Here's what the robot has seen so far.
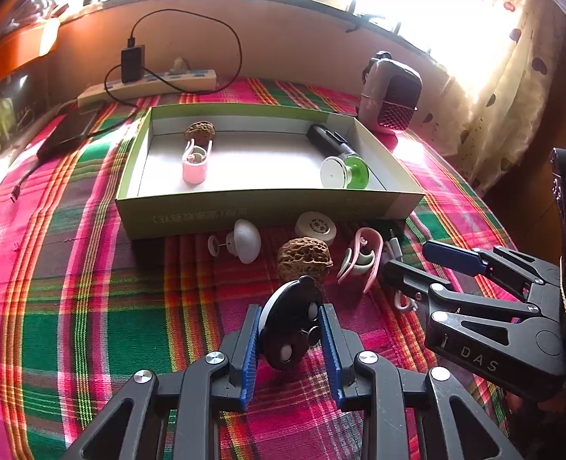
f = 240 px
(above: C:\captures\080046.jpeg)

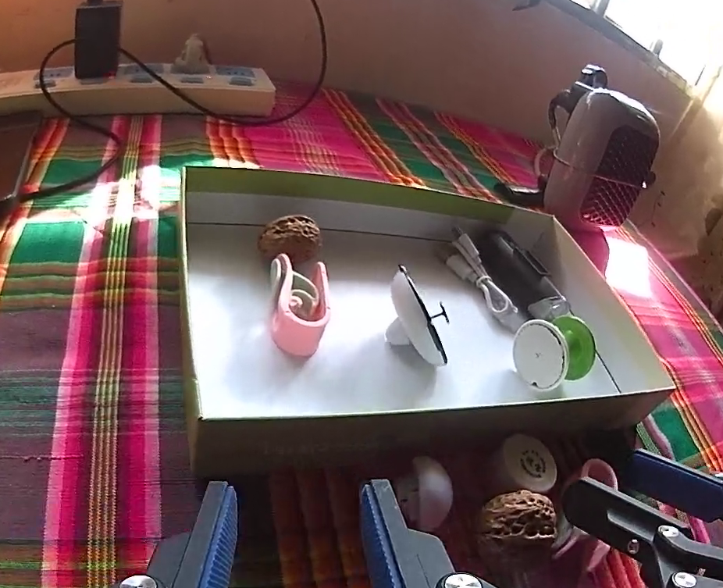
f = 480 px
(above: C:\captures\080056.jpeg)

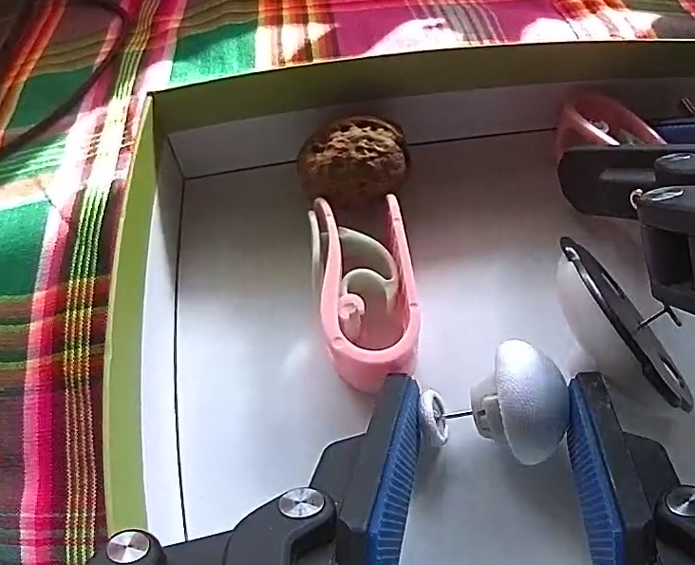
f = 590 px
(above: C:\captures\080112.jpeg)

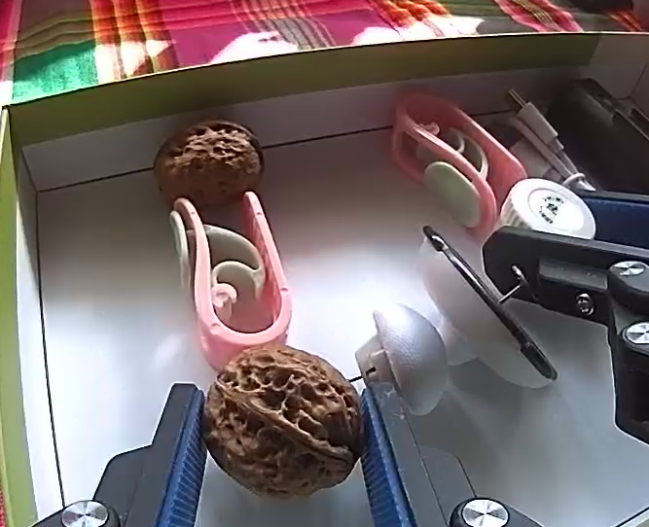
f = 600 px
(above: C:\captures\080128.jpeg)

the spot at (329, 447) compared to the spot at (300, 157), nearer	the spot at (329, 447)
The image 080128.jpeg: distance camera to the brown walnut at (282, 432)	10.4 cm
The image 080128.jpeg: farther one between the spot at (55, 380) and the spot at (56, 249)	the spot at (56, 249)
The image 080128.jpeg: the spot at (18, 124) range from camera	14.5 cm
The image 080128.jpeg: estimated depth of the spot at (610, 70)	20.7 cm
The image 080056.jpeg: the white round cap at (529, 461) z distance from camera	16.9 cm
